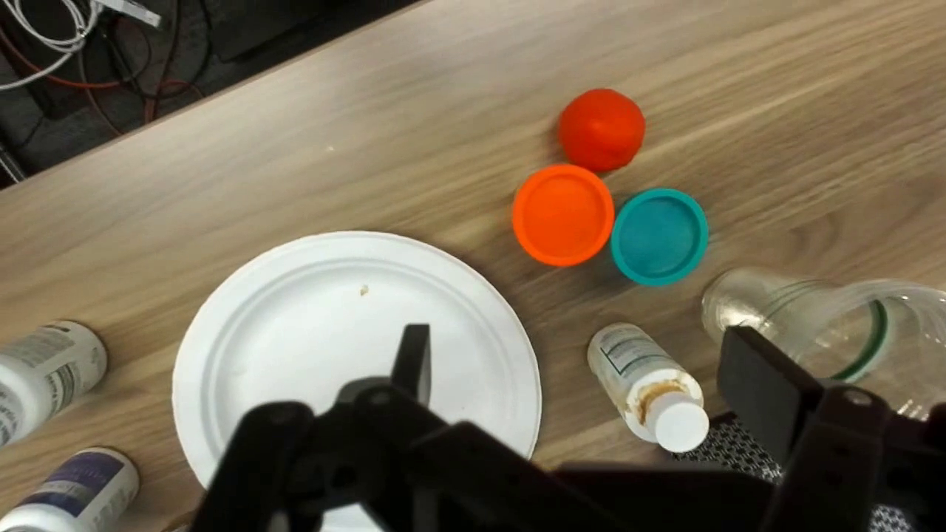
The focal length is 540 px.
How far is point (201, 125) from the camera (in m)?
0.302
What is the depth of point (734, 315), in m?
0.301
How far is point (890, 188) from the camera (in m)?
0.335
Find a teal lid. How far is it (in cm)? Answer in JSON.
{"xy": [661, 230], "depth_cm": 28.1}
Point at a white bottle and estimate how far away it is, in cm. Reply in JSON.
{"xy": [655, 392], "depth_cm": 27.2}
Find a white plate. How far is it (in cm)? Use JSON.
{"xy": [297, 327], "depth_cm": 33.0}
